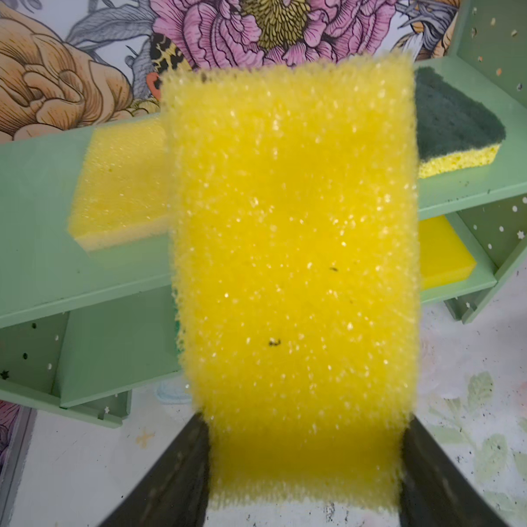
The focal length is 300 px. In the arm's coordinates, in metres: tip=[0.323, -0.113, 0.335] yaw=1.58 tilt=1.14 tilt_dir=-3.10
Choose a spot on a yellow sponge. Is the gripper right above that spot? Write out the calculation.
Yellow sponge: pixel (120, 203)
Where the gripper would land: (301, 425)
Offset right in the picture ≈ -0.123 m
Offset up in the picture ≈ 0.132 m
Picture right, in the arm's axes = (cos(yaw), sin(yaw)) = (cos(1.58), sin(1.58)) = (-0.009, 1.000)
Picture up, in the arm's axes = (-sin(yaw), cos(yaw)) = (-1.000, -0.009)
Move = offset right × picture right + offset up × picture up = -0.123 × (-0.009, 1.000) + 0.132 × (-1.000, -0.009) = (-0.131, -0.124) m
New position = tip + move = (0.323, -0.113) + (-0.131, -0.124) = (0.192, -0.237) m
Length of the move = √((-0.131)² + (-0.124)²) = 0.180 m
Lined up (within 0.02 m)? 0.180 ≥ 0.02, so no
